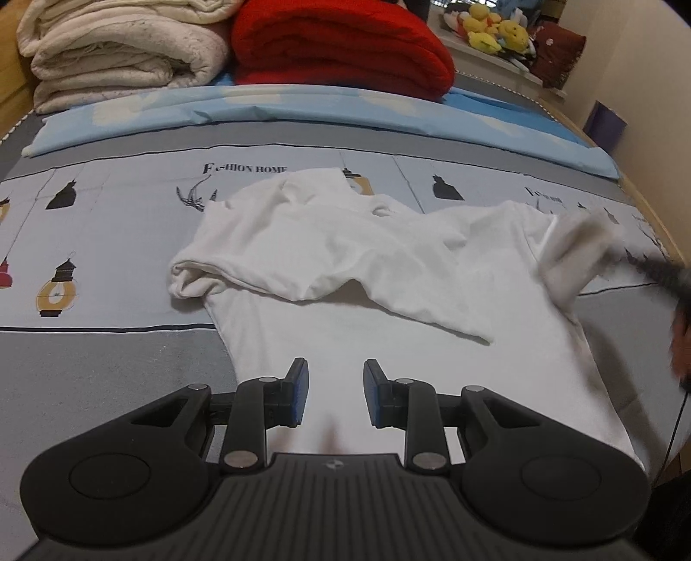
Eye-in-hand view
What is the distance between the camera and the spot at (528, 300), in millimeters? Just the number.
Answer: 373
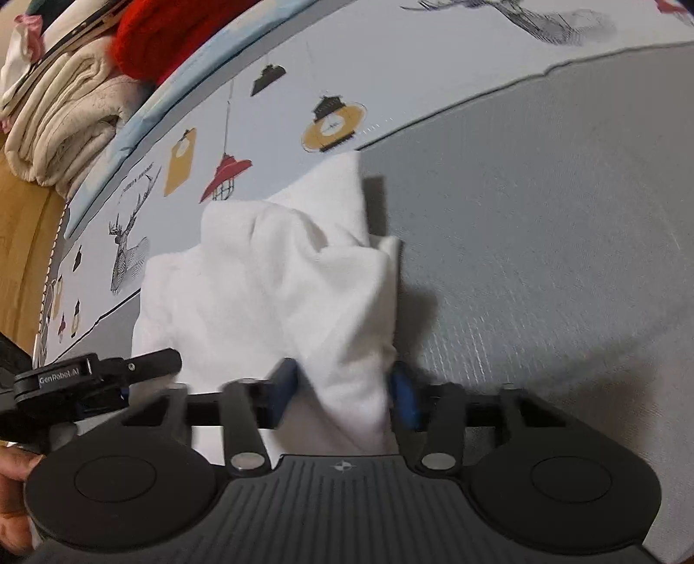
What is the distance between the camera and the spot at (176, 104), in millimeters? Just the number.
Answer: 520
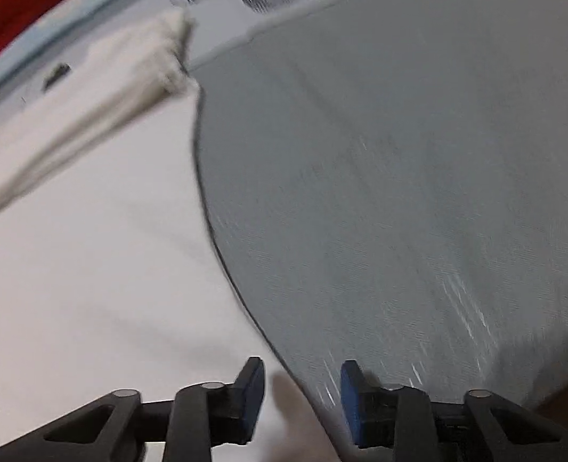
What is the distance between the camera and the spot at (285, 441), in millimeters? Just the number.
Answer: 166
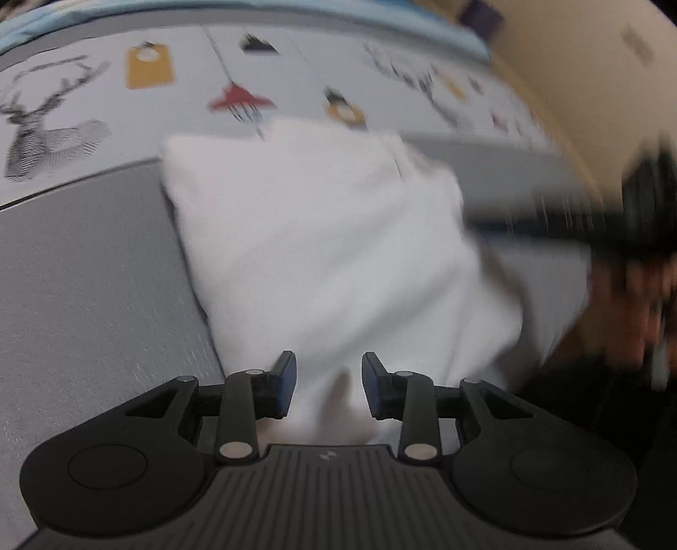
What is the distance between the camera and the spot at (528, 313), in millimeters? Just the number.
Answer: 348
